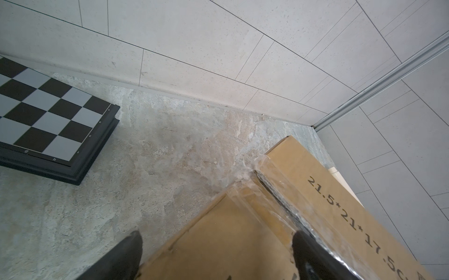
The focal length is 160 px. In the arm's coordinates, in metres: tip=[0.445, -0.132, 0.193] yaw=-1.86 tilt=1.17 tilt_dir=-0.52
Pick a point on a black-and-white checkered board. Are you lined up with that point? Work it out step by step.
Black-and-white checkered board: pixel (48, 116)
Where the gripper would land if it went straight down: (155, 260)
Offset right in the image ≈ -0.183 m
Offset up in the image ≈ 0.148 m
Image right, in the arm's axes = (cos(yaw), sin(yaw)) = (cos(-1.86), sin(-1.86)) = (-0.285, -0.958)
Image up, in the arm's axes = (-sin(yaw), cos(yaw)) = (0.958, -0.285)
Move = offset right × image right + offset up × image up = -0.183 × (-0.285, -0.958) + 0.148 × (0.958, -0.285) = (0.194, 0.133) m
New position = tip + move = (0.445, -0.132) + (0.194, 0.133) = (0.639, 0.001) m
Distance to move = √(0.194² + 0.133²) = 0.235 m
Lined up (within 0.02 m)? 0.235 ≥ 0.02, so no
